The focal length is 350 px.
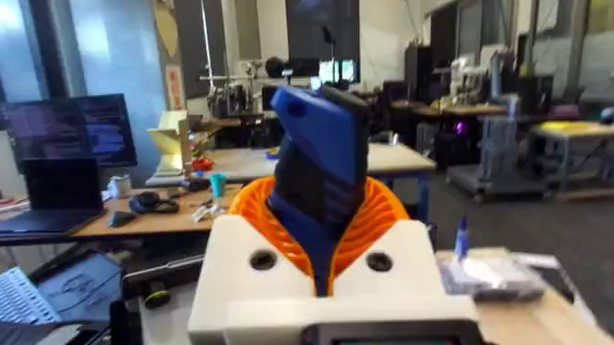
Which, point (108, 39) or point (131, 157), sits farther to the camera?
point (108, 39)

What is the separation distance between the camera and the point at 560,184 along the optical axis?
360.1cm

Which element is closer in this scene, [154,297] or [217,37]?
[154,297]

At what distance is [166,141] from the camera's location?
2.367 meters

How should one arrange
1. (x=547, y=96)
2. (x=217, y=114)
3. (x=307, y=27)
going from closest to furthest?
(x=547, y=96)
(x=217, y=114)
(x=307, y=27)

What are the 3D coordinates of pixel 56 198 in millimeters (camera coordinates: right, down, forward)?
(-1165, 120, 1650)

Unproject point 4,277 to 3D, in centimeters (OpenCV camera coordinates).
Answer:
(-71.0, 24.6, 83.7)

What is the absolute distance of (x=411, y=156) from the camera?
8.046ft

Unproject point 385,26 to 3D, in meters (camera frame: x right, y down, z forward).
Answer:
(1.376, -2.572, 6.120)

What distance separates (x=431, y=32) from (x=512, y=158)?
326.3 cm

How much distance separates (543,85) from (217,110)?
164.91 inches

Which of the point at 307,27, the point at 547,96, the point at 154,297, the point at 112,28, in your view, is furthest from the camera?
the point at 307,27

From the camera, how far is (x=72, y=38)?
8.923 ft

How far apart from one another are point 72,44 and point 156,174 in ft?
4.584

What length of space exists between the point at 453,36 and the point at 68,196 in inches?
239.12

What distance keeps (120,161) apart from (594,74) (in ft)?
18.336

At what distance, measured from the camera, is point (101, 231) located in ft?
4.702

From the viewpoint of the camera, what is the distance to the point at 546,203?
3.430m

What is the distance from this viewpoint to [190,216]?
5.028 feet

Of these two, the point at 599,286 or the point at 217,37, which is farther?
the point at 217,37

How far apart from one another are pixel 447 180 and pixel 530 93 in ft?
4.637

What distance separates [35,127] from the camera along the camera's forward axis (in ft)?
5.628

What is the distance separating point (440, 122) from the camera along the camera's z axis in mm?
5266
